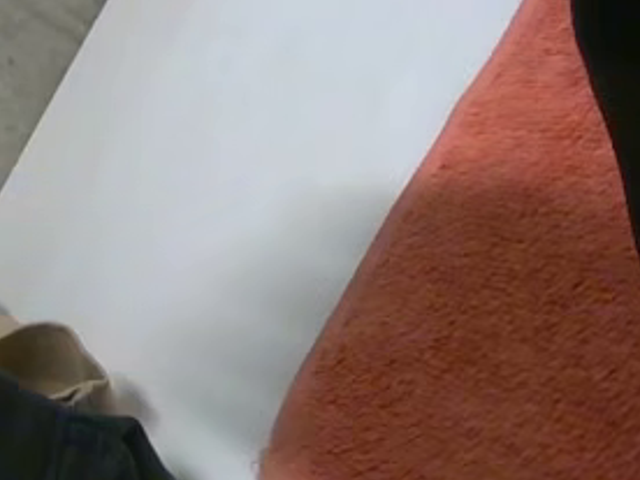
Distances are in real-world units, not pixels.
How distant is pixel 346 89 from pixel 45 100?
1.212ft

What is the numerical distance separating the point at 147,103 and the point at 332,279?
231 mm

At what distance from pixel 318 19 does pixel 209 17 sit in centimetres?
11.0

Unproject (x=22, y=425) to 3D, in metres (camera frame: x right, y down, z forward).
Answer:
(-0.074, 0.046, 0.217)

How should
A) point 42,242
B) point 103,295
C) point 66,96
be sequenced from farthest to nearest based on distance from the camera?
point 66,96
point 42,242
point 103,295

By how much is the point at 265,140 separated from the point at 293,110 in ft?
0.053

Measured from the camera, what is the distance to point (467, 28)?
293 millimetres

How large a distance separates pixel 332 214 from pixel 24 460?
0.128 metres

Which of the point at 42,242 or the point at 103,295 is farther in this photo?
the point at 42,242

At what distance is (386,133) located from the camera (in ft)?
0.977

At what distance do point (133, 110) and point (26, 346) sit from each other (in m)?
0.226

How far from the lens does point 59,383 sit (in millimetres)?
283

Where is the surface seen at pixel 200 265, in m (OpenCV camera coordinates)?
(-0.046, 0.010, 0.342)

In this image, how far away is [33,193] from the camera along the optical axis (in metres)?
0.553

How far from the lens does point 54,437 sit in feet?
0.732

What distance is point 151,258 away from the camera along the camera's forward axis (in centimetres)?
37.5

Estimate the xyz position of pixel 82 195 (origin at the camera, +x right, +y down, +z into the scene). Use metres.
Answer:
(-0.128, -0.024, 0.479)

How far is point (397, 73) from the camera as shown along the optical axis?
1.013ft

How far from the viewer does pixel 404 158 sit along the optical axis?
284mm

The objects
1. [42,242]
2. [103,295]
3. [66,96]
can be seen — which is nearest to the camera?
[103,295]

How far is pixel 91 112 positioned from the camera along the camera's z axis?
539 mm
